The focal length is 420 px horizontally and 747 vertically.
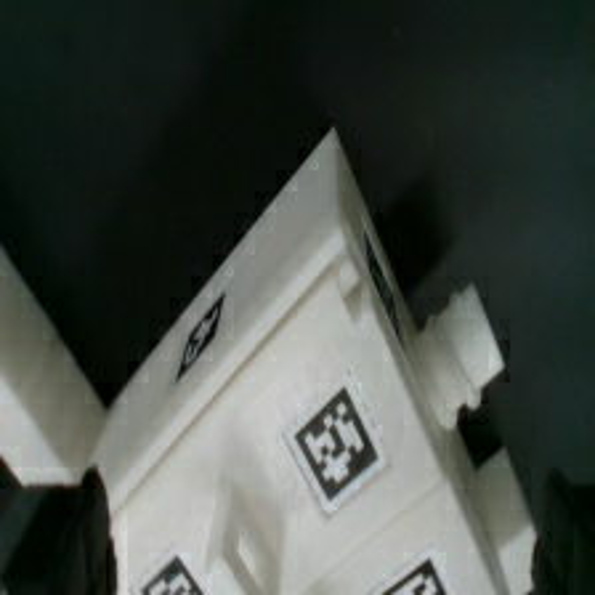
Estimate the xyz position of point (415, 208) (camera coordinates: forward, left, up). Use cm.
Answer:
(17.5, -4.8, 2.0)

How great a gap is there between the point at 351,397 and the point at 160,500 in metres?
0.07

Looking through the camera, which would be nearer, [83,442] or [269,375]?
[269,375]

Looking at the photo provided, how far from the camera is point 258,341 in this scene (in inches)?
5.06

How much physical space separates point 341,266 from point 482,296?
92 mm

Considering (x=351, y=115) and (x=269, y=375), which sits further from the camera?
(x=351, y=115)

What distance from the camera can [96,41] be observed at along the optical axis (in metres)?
0.16

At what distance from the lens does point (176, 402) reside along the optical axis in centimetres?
14.4

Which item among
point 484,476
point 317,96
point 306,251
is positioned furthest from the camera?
point 484,476

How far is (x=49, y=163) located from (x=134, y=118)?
0.131 ft

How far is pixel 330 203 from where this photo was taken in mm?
131

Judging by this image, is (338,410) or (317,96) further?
(317,96)

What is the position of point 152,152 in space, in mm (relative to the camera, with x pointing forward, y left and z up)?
(174, 62, 33)

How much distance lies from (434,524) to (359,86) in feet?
0.31

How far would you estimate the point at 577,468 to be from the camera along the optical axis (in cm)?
20.7

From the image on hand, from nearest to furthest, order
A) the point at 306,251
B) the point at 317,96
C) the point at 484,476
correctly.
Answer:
the point at 306,251 < the point at 317,96 < the point at 484,476

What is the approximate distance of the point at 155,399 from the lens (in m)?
0.16

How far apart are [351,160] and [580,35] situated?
0.09m

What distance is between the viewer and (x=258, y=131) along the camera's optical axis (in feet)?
0.56

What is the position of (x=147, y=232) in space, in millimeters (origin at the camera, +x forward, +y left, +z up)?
(184, 67, 15)

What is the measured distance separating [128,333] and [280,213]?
3.36 inches

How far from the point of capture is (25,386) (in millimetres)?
174

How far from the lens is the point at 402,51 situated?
0.16m
